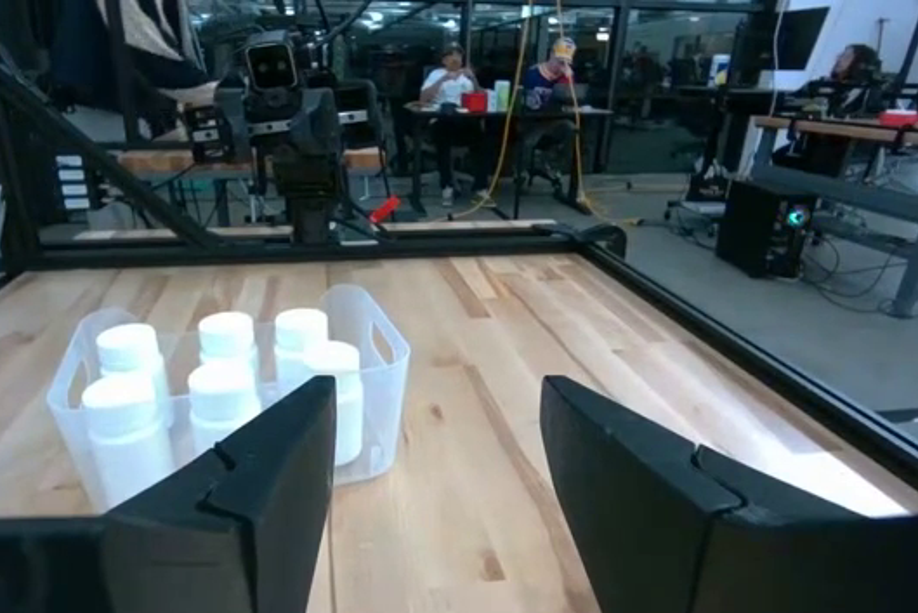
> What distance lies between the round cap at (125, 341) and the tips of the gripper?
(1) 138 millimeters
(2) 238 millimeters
(2)
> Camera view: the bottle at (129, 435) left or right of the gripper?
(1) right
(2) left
(2)
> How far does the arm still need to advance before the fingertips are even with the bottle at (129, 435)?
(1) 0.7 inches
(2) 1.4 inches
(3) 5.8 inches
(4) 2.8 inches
(3)
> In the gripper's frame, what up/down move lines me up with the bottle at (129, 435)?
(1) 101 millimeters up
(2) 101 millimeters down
(2)
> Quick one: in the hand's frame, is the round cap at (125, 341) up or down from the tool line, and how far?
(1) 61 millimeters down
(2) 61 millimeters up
(1)
